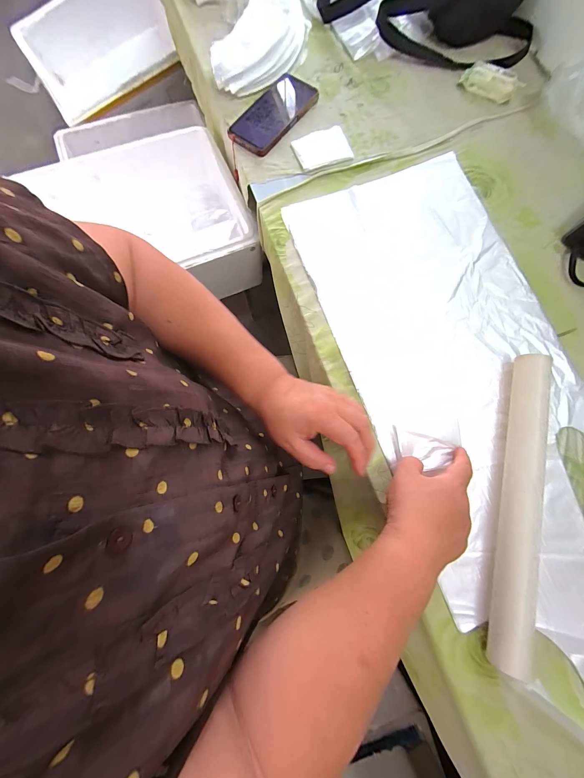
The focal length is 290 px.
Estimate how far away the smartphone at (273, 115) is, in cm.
50.1
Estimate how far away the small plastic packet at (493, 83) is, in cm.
49.7
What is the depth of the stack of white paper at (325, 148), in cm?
48.3
